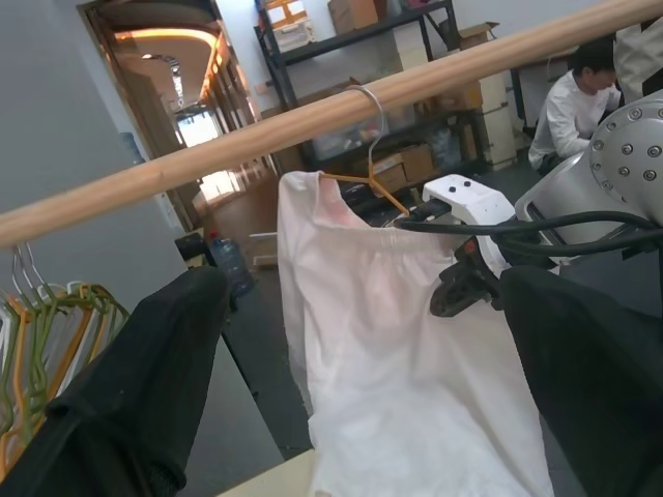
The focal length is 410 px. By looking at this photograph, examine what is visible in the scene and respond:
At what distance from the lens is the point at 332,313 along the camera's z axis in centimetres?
42.2

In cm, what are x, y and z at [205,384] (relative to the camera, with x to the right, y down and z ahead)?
(-2.5, 2.7, 8.2)

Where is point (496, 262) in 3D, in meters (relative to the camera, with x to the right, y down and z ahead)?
(0.118, 0.009, 0.290)

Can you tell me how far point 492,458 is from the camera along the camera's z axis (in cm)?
33.4

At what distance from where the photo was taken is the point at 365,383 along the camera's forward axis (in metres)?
0.40

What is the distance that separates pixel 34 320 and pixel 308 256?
24.2cm

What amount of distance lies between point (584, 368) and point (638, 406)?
1.1 cm

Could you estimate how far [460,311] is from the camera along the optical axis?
360 millimetres

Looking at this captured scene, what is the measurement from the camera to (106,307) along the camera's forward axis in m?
0.39

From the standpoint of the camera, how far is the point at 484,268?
305mm

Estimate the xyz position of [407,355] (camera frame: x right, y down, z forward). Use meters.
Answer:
(0.075, 0.104, 0.401)

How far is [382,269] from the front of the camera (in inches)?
16.25

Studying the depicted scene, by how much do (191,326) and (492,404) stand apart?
345 mm

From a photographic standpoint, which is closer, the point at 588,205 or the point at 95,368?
the point at 95,368

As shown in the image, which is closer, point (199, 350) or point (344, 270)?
point (199, 350)

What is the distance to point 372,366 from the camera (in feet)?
1.33

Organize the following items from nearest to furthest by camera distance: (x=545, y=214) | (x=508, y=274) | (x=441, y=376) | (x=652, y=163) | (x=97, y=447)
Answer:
1. (x=97, y=447)
2. (x=508, y=274)
3. (x=652, y=163)
4. (x=545, y=214)
5. (x=441, y=376)

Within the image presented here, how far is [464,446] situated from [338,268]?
199 mm

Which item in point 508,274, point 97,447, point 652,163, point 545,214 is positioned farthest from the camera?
point 545,214

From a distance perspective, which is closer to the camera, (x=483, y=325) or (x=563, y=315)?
(x=563, y=315)

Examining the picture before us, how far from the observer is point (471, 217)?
0.979ft

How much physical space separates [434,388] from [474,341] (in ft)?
0.19

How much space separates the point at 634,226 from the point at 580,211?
0.03m
